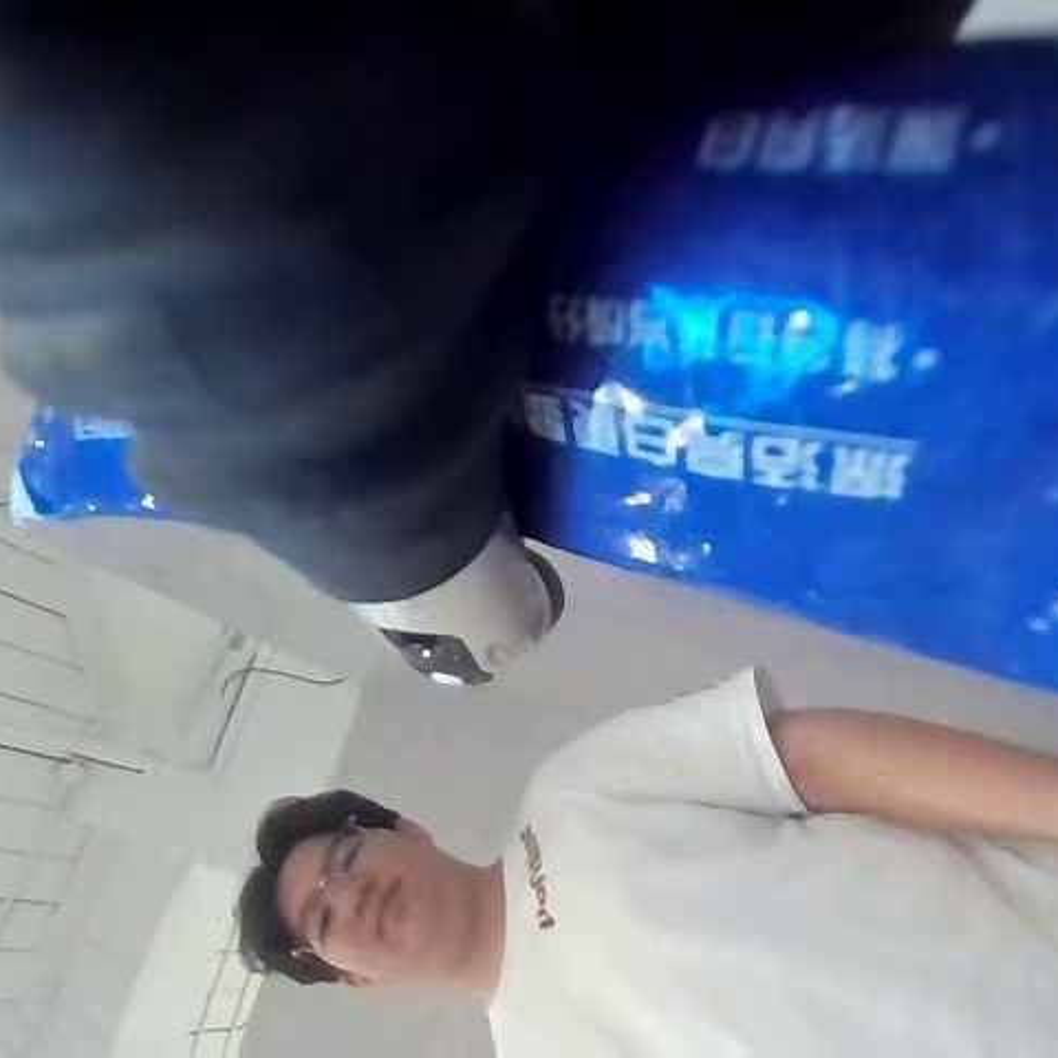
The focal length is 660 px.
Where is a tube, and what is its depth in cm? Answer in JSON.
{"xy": [876, 419], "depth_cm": 6.6}
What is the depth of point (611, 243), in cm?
6.9
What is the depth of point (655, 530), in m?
0.084
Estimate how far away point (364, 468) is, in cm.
7.2
